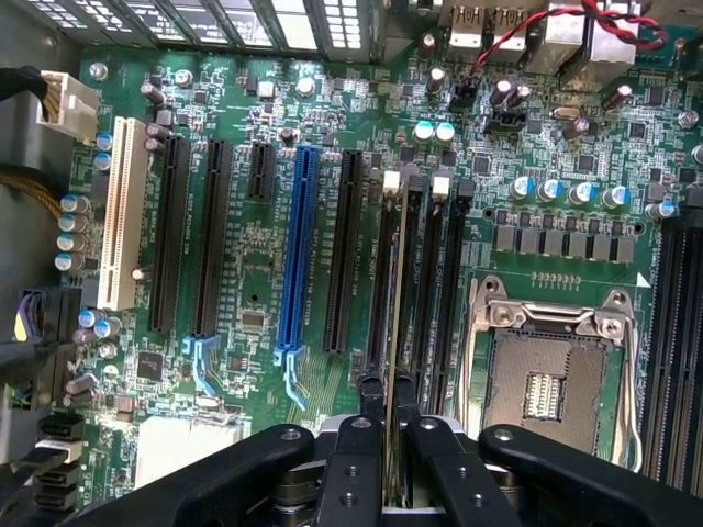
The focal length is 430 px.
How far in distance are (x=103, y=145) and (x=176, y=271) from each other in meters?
0.066

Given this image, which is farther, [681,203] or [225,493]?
[681,203]

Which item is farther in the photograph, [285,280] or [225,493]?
[285,280]

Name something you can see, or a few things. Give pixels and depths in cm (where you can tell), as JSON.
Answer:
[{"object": "open processor socket", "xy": [549, 373], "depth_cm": 19.0}, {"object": "ram", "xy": [397, 296]}, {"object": "motherboard", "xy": [242, 307], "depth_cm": 20.1}]

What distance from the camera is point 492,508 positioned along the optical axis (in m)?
0.072

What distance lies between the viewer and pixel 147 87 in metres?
0.191

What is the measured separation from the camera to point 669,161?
189mm

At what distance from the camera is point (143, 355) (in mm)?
203

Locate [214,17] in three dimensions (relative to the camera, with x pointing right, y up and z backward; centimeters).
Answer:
(-5.5, 10.2, -17.3)

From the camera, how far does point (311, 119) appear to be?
0.652 ft

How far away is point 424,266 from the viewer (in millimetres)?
192

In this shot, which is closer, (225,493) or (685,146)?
(225,493)

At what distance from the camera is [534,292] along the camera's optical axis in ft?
0.631

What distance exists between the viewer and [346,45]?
183mm

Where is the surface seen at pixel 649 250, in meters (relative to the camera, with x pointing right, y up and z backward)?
(0.132, 0.008, -0.190)

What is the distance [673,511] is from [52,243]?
0.794 feet

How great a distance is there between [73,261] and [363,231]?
0.134 m

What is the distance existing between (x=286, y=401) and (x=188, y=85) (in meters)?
0.155
